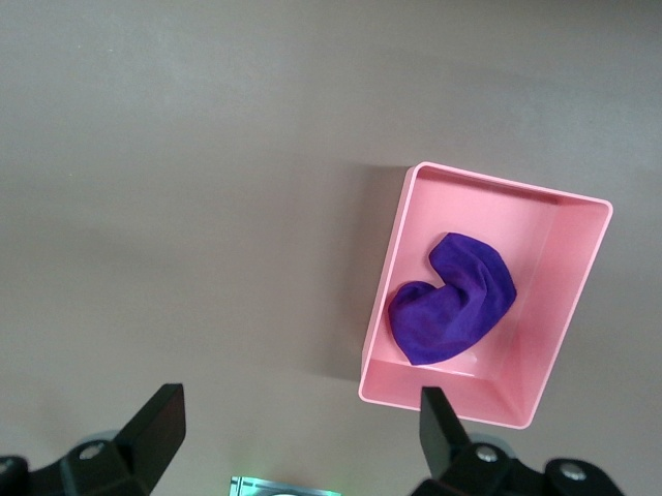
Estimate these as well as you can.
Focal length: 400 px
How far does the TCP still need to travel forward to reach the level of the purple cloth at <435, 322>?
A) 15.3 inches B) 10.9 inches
A
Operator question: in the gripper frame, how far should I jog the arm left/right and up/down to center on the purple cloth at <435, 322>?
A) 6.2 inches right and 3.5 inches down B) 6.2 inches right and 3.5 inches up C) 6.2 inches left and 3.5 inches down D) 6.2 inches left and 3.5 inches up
A
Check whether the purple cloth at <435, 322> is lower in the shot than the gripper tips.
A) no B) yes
A
